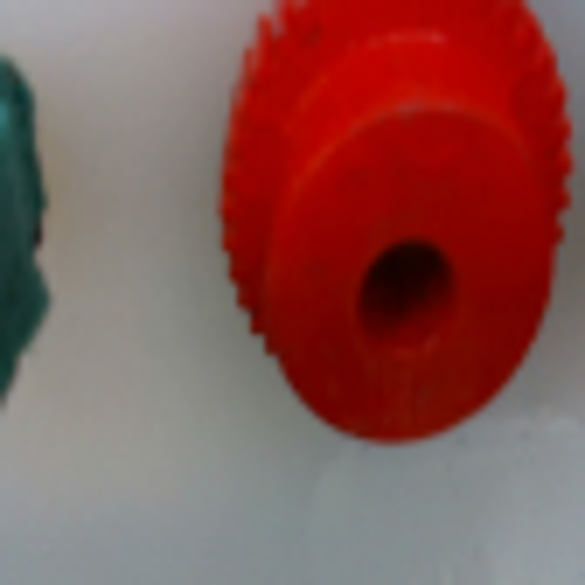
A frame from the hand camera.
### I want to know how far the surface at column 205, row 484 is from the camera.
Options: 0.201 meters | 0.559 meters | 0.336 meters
0.336 meters

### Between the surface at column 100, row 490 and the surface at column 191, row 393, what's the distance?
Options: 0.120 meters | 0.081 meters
0.120 meters

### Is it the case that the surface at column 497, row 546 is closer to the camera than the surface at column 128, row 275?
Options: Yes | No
No

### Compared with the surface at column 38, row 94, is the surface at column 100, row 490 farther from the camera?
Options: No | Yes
Yes

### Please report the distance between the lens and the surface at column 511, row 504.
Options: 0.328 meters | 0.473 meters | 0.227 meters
0.328 meters

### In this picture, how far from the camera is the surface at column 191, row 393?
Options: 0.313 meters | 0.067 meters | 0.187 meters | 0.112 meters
0.313 meters

